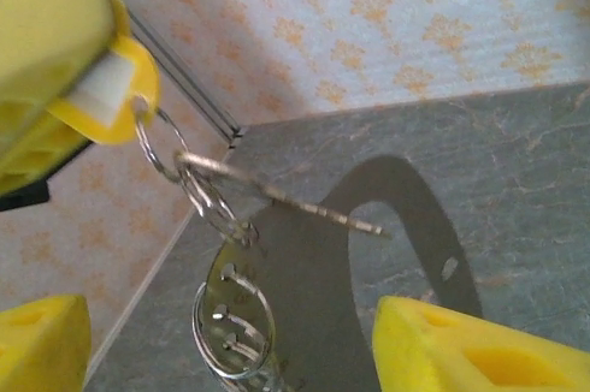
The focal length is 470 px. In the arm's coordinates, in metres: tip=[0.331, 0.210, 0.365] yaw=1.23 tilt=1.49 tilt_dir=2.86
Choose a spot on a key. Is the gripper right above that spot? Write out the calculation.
Key: at (123, 85)
Spot straight below the gripper: below the image
Gap right in the image ≈ 0.005 m
Gap up in the image ≈ 0.025 m
Image right, in the arm's axes = (cos(yaw), sin(yaw)) = (cos(1.23), sin(1.23)) = (0.334, 0.942)
Image up, in the arm's axes = (-sin(yaw), cos(yaw)) = (-0.942, 0.334)
Move = gap right × image right + gap up × image up = 0.005 × (0.334, 0.942) + 0.025 × (-0.942, 0.334) = (-0.022, 0.013) m
Target = tip + move = (0.331, 0.210) + (-0.022, 0.013) = (0.309, 0.223) m
Length of the move = √((-0.022)² + 0.013²) = 0.026 m
Lined up (within 0.02 m)? 0.026 ≥ 0.02, so no
